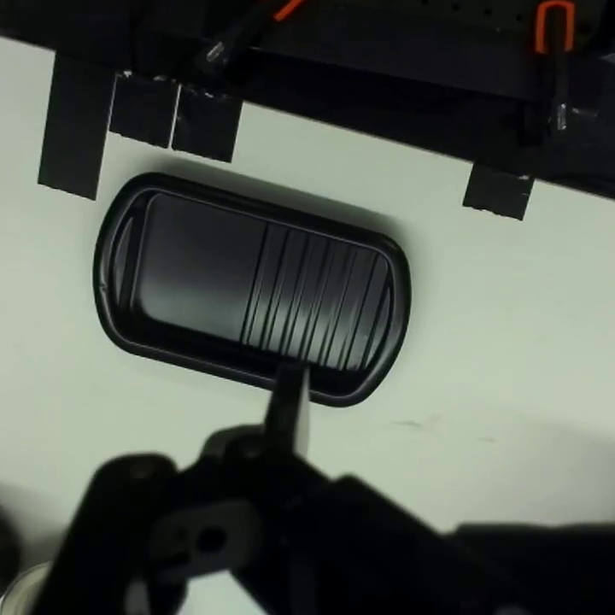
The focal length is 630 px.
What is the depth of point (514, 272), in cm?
52.3
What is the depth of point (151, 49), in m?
0.525
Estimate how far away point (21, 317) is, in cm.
55.8
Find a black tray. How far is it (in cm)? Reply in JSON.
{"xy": [250, 282], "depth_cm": 53.2}
